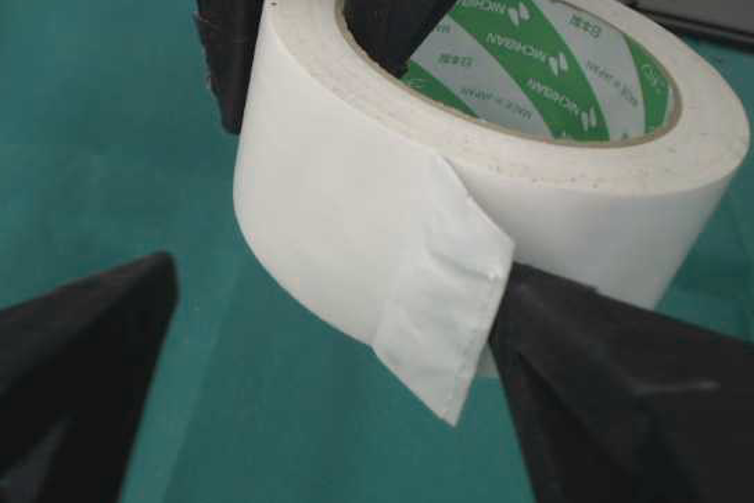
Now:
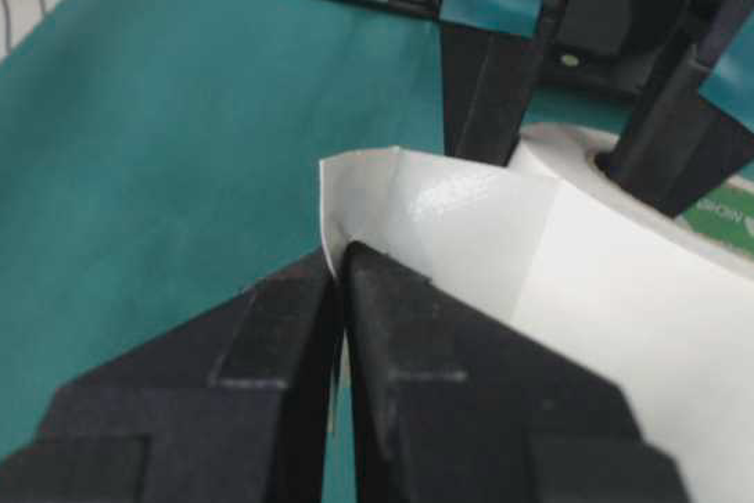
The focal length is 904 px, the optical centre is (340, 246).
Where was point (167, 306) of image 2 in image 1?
[82, 236]
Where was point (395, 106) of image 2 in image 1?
hidden
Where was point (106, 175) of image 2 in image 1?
[21, 115]
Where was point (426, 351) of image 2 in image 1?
on the gripper
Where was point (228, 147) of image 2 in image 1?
[141, 85]
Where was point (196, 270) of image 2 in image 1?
[110, 202]
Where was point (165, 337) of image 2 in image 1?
on the gripper
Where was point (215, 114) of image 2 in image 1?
[129, 53]
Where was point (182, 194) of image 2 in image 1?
[96, 131]
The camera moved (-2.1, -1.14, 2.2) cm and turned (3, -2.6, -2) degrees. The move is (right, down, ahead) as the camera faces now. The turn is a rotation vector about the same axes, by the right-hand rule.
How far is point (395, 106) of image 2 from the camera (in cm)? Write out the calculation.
In image 1: hidden, so can't triangulate
Estimated depth ≈ 45.9 cm
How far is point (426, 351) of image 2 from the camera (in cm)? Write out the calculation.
In image 1: it moves with the camera, so can't triangulate
Estimated depth ≈ 9.4 cm
